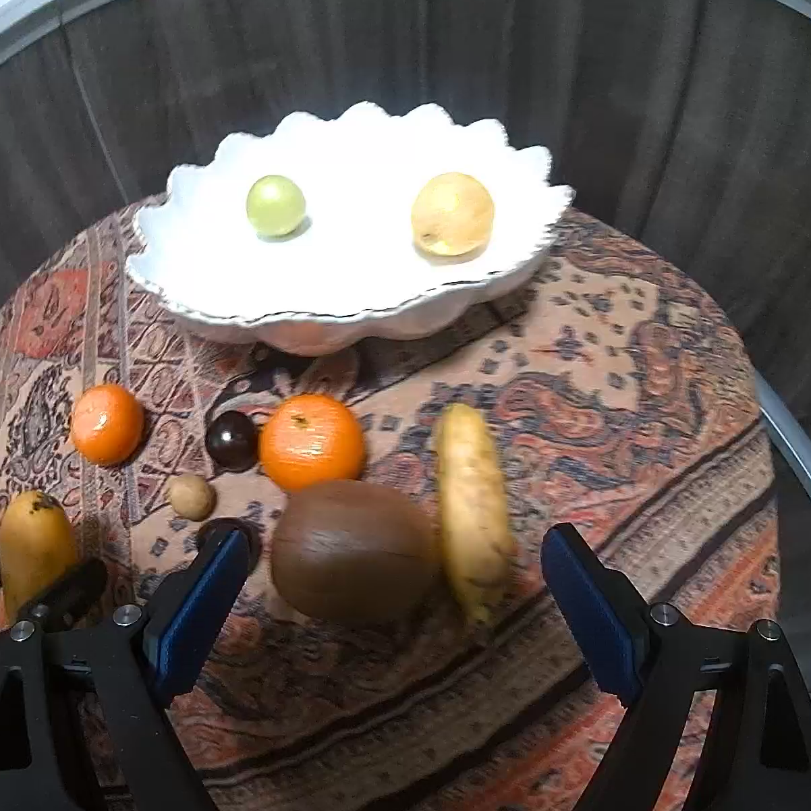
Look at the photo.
The banana has a width of 0.027 m.
The banana appears at a camera distance of 0.152 m.
Of the yellow fruit @ x=453, y=205 and the white scalloped bowl, the one in front from the camera's view is the yellow fruit.
